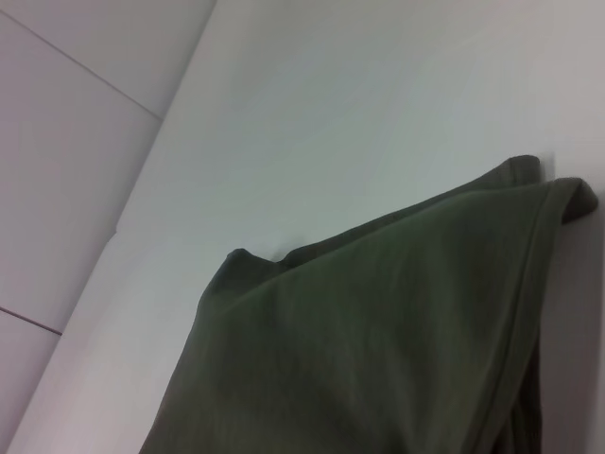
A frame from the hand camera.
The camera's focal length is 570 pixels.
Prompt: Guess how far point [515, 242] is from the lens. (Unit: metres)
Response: 0.261 m

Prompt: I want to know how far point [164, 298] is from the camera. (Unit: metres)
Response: 0.571 m

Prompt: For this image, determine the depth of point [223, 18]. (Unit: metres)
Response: 0.999 m

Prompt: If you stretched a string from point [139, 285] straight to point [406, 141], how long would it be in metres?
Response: 0.390 m

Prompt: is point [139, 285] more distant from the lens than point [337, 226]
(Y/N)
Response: Y

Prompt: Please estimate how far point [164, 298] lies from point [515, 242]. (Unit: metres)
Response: 0.395 m

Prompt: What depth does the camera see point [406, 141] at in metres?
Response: 0.378 m

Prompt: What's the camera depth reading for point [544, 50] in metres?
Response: 0.321 m

